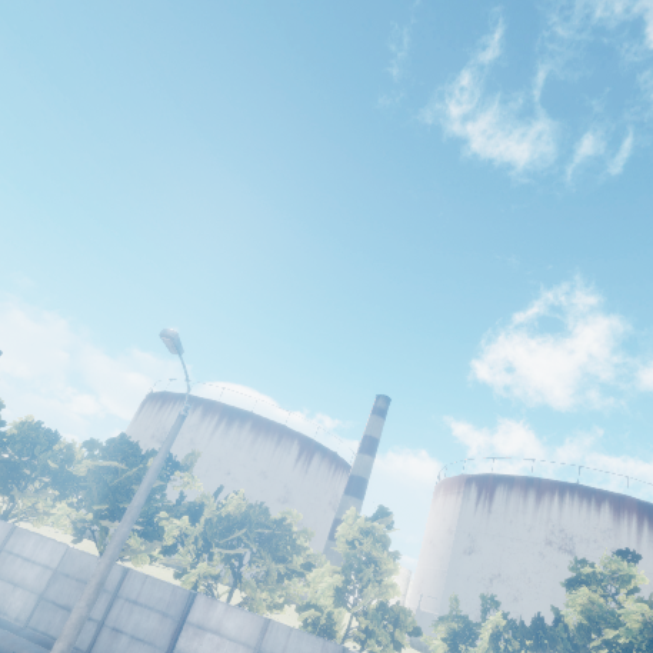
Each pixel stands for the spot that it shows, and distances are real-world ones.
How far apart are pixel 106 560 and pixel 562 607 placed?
7131cm

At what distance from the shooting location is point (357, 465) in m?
77.4

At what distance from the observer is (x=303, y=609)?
1641 centimetres

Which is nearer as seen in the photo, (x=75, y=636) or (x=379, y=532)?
(x=75, y=636)

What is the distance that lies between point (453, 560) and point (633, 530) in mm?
28978

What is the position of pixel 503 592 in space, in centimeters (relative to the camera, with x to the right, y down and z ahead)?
(2758, 4172, 6505)

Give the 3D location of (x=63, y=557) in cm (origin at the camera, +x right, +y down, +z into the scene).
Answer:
(-1000, 912, 1797)

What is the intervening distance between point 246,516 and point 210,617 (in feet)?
16.3

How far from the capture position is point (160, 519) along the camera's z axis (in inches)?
780

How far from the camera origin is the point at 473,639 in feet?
49.6

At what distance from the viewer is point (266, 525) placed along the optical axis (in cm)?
1993

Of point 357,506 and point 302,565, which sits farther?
point 357,506

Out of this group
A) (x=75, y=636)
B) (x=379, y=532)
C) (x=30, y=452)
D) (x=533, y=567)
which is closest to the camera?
(x=75, y=636)

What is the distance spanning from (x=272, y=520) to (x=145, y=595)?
5.68m

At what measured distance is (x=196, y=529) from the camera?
20.1m

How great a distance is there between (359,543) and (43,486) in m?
17.7

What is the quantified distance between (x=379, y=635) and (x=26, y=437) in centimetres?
2114

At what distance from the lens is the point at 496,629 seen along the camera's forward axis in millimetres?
15551

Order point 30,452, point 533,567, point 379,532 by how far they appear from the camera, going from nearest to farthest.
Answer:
1. point 379,532
2. point 30,452
3. point 533,567

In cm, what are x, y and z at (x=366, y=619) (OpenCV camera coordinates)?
(162, 1163, 1690)

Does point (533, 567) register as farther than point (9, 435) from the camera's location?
Yes

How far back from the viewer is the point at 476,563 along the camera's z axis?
70385 mm

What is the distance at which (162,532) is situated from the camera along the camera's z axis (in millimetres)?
20275
